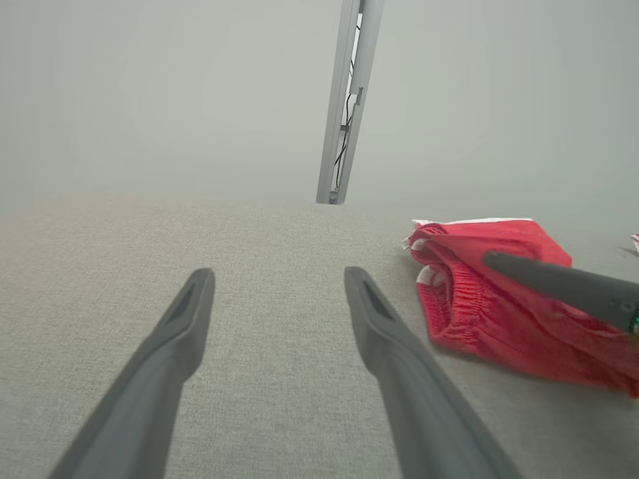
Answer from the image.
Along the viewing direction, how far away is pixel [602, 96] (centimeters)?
72.0
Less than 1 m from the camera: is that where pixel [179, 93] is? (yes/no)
yes
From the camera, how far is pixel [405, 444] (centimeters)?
6.5
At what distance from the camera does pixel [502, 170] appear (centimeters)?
79.5
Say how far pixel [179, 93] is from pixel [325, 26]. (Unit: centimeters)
31.9
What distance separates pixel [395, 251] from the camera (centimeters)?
36.3
